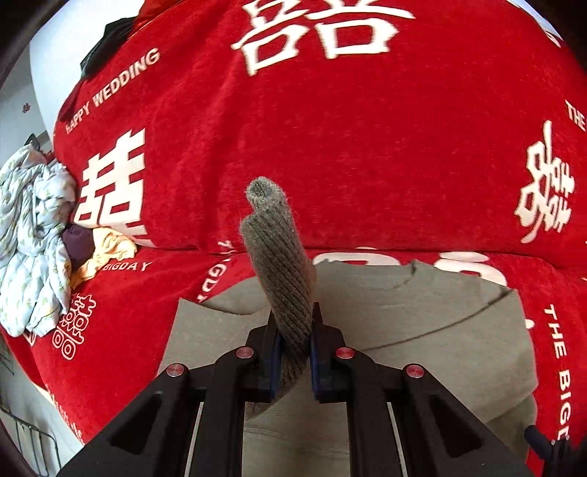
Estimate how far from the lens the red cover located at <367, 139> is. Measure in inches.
9.3 in

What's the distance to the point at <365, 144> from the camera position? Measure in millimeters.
240 mm

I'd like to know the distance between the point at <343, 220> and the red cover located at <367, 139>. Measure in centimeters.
11.6 cm

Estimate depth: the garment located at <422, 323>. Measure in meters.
0.236 m

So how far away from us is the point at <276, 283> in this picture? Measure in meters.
0.083 m

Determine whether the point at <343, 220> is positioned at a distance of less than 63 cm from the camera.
yes

